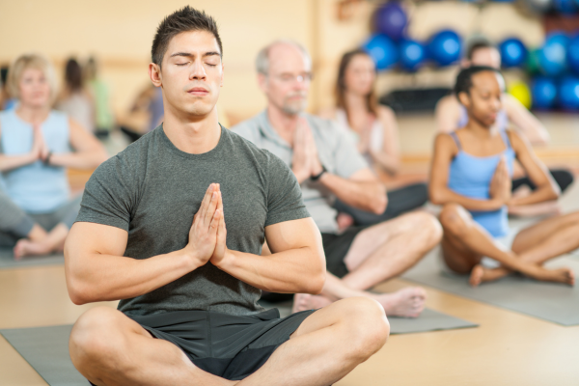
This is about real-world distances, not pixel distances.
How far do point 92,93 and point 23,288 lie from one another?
11.8 ft

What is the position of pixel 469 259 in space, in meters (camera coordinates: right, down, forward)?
(0.81, 0.30, 3.07)

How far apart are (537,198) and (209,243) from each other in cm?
207

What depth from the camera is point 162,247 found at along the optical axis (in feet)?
5.28

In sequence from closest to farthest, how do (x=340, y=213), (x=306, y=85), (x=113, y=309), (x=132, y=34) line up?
1. (x=113, y=309)
2. (x=306, y=85)
3. (x=340, y=213)
4. (x=132, y=34)

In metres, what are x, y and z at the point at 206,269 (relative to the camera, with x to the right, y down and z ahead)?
(-0.20, 0.18, 1.63)

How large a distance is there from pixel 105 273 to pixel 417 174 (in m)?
5.58

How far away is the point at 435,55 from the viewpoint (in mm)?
7219

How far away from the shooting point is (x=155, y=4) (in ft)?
23.8

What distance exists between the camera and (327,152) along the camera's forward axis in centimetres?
273

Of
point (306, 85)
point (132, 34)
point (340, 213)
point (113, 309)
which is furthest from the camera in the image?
point (132, 34)

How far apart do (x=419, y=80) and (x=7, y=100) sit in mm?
4411

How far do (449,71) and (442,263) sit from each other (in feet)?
16.3

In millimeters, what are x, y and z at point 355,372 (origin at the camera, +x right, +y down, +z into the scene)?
(189, 512, 1943)

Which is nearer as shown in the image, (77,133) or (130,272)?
(130,272)

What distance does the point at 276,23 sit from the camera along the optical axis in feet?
25.1

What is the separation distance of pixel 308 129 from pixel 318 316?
1170 millimetres

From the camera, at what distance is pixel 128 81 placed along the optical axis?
728cm

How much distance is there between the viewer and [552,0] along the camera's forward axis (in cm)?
736

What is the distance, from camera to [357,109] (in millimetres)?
4285

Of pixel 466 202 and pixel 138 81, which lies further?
pixel 138 81

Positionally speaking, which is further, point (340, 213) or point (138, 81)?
point (138, 81)

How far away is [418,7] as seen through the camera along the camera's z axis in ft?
24.9
